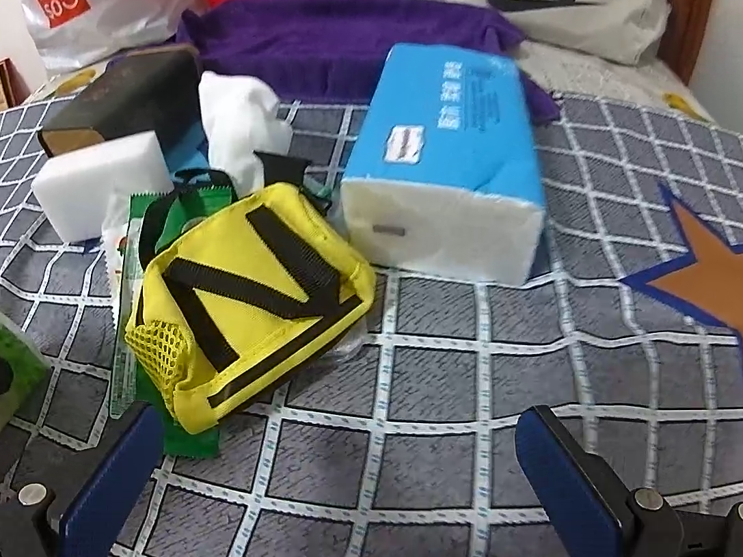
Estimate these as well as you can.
**will need to grip the yellow pouch, how wide is it
[metres]**
0.098 m

**When you look at this photo, can you tell me which of the two, the yellow pouch or the purple towel near (255,44), is positioned farther away from the camera that took it?**
the purple towel

**What's the camera depth reading for the white sponge block near (74,186) in metres?**
0.203 m

